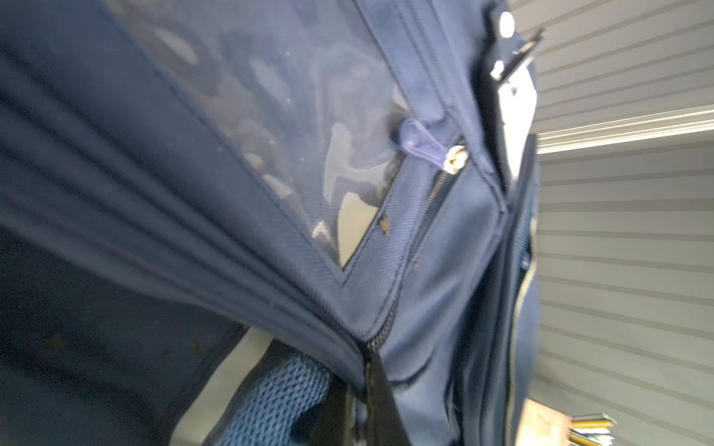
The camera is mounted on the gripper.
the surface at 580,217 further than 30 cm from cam yep
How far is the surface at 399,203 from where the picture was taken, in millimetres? 107
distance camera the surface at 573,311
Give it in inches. 23
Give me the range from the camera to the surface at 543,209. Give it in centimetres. 67
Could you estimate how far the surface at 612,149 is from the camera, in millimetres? 592
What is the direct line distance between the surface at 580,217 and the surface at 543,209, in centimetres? 8
